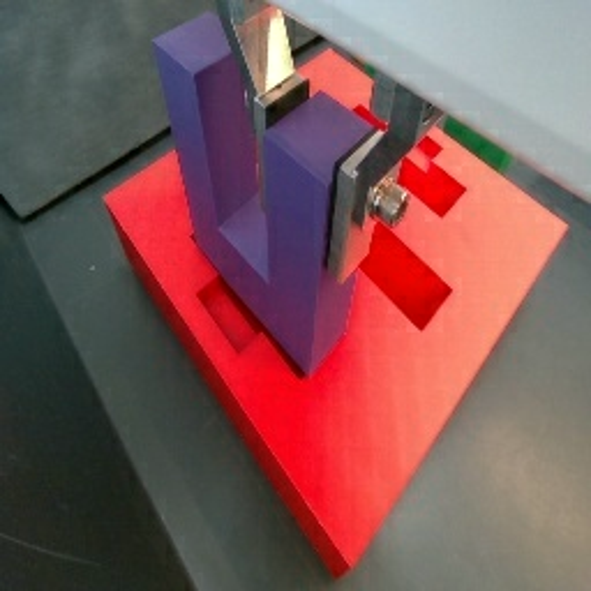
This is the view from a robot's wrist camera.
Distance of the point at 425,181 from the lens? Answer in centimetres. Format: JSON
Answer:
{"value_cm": 28.6}
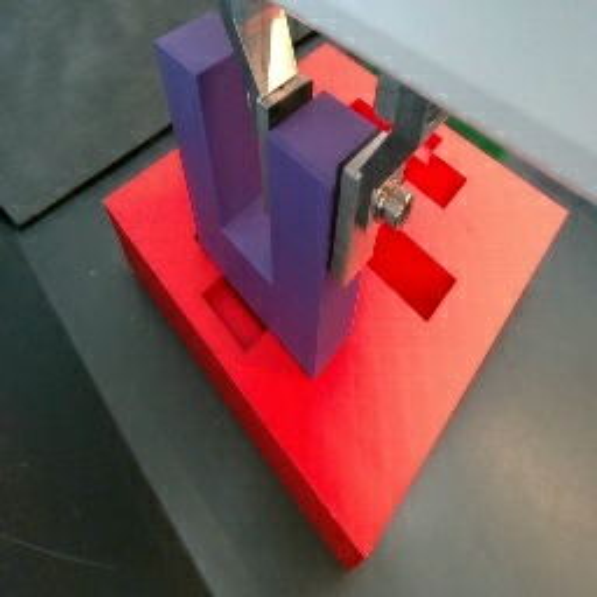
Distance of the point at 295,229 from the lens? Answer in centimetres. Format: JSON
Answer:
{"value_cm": 14.0}
